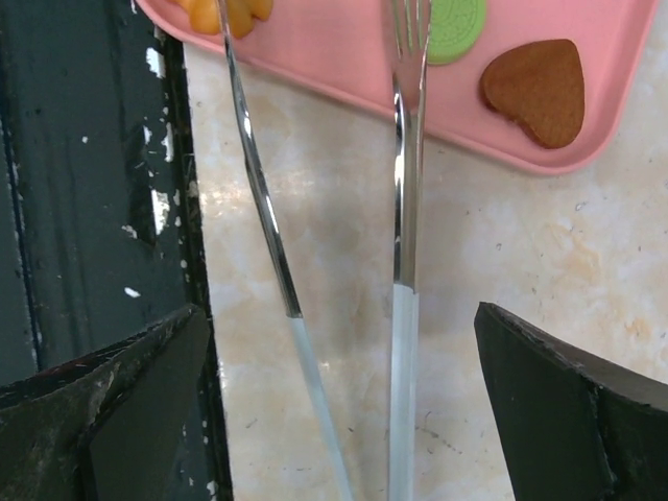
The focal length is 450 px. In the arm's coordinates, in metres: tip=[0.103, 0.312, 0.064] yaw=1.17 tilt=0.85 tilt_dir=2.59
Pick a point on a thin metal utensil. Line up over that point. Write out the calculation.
Thin metal utensil: pixel (246, 135)
Going straight down, the gripper lands at: (321, 295)
Offset right in the picture ≈ -0.033 m
Offset up in the picture ≈ 0.070 m
Picture right, in the arm's axes = (cos(yaw), sin(yaw)) = (cos(1.17), sin(1.17)) = (0.390, 0.921)
Picture up, in the arm's axes = (-sin(yaw), cos(yaw)) = (-0.921, 0.390)
Move = offset right · picture right + offset up · picture up = -0.033 · (0.390, 0.921) + 0.070 · (-0.921, 0.390) = (-0.077, -0.003) m
Goal = tip + move = (0.103, 0.312) + (-0.077, -0.003) = (0.026, 0.309) m
Length of the move = √((-0.077)² + (-0.003)²) = 0.077 m
Lined up to begin with (within 0.02 m)? 0.077 ≥ 0.02, so no
